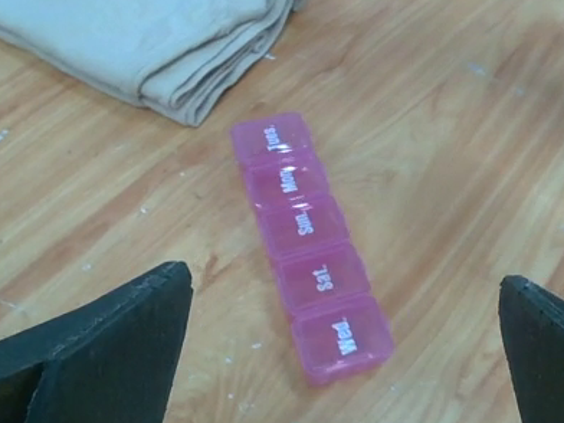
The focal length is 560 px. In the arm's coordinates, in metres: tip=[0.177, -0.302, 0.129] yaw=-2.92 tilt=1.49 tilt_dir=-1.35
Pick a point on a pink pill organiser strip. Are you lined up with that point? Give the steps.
Pink pill organiser strip: pixel (340, 327)
Spot straight below the gripper: (329, 410)
Error right in the picture ≈ 0.002 m
Error up in the picture ≈ 0.028 m
Picture right, in the arm's axes = (cos(yaw), sin(yaw)) = (cos(-2.92), sin(-2.92)) = (-0.976, -0.220)
Picture up, in the arm's axes = (-sin(yaw), cos(yaw)) = (0.220, -0.976)
Move = error right × picture right + error up × picture up = 0.002 × (-0.976, -0.220) + 0.028 × (0.220, -0.976) = (0.004, -0.028) m
New position = tip + move = (0.177, -0.302) + (0.004, -0.028) = (0.181, -0.330) m
Distance to move = √(0.004² + (-0.028)²) = 0.028 m
Lined up (within 0.02 m)? 0.028 ≥ 0.02, so no
